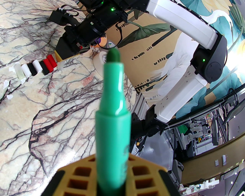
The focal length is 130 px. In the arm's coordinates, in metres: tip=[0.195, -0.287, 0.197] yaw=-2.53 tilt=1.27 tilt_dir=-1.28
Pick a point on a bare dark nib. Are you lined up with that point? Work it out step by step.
Bare dark nib: pixel (113, 55)
Going straight down, the gripper lands at: (37, 159)
Gap right in the image ≈ -0.047 m (measured parallel to the ground, though from here the point appears right of the landing spot)
Gap up in the image ≈ 0.022 m
Image right, in the arm's axes = (cos(yaw), sin(yaw)) = (cos(-2.53), sin(-2.53)) = (-0.819, -0.574)
Image up, in the arm's axes = (-sin(yaw), cos(yaw)) = (0.574, -0.819)
Move = gap right × image right + gap up × image up = -0.047 × (-0.819, -0.574) + 0.022 × (0.574, -0.819) = (0.051, 0.009) m
Target = tip + move = (0.195, -0.287) + (0.051, 0.009) = (0.246, -0.278) m
Distance to move = √(0.051² + 0.009²) = 0.052 m
Lined up (within 0.02 m)? 0.052 ≥ 0.02, so no
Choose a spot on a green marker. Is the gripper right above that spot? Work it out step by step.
Green marker: pixel (113, 106)
Going straight down, the gripper lands at: (37, 159)
Gap right in the image ≈ -0.040 m (measured parallel to the ground, though from here the point appears right of the landing spot)
Gap up in the image ≈ 0.005 m
Image right, in the arm's axes = (cos(yaw), sin(yaw)) = (cos(-2.53), sin(-2.53)) = (-0.819, -0.574)
Image up, in the arm's axes = (-sin(yaw), cos(yaw)) = (0.574, -0.819)
Move = gap right × image right + gap up × image up = -0.040 × (-0.819, -0.574) + 0.005 × (0.574, -0.819) = (0.036, 0.019) m
Target = tip + move = (0.195, -0.287) + (0.036, 0.019) = (0.231, -0.268) m
Distance to move = √(0.036² + 0.019²) = 0.041 m
Lined up (within 0.02 m)? 0.041 ≥ 0.02, so no
